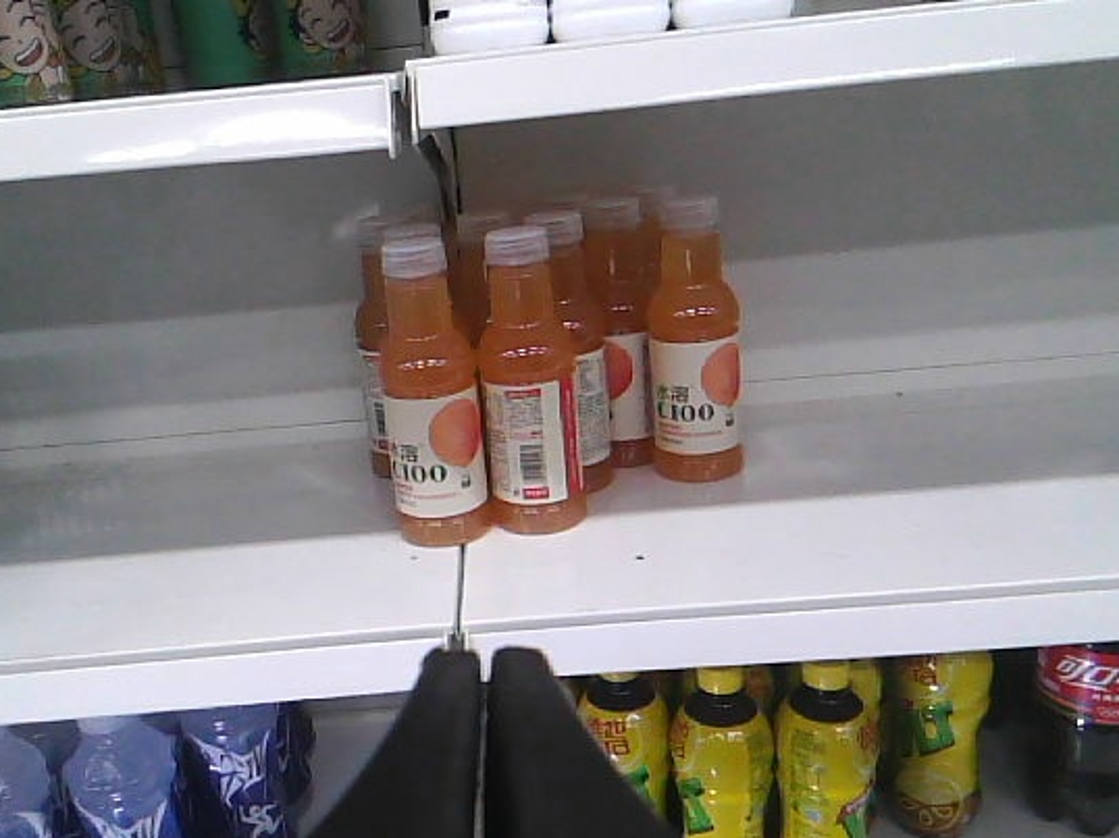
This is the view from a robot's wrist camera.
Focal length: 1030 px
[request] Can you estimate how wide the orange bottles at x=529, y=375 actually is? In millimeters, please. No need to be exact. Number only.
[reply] 58
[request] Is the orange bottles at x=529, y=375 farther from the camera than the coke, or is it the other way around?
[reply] coke
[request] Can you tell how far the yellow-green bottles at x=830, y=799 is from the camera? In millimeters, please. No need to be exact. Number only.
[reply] 685
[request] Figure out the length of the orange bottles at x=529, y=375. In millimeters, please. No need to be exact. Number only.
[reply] 200
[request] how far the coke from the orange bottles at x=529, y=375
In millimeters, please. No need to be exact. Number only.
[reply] 493
